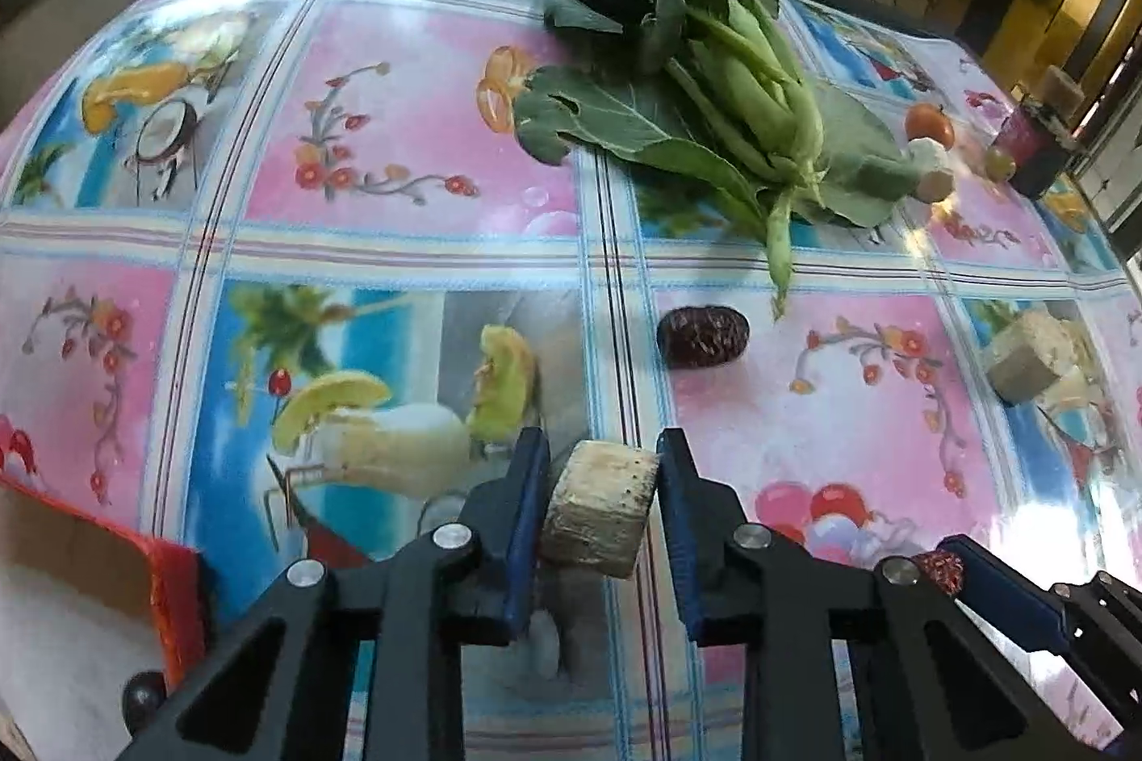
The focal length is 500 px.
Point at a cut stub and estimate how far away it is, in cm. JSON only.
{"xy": [600, 501], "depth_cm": 9.0}
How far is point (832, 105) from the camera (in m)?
0.234
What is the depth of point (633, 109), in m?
0.195
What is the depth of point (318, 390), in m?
0.124
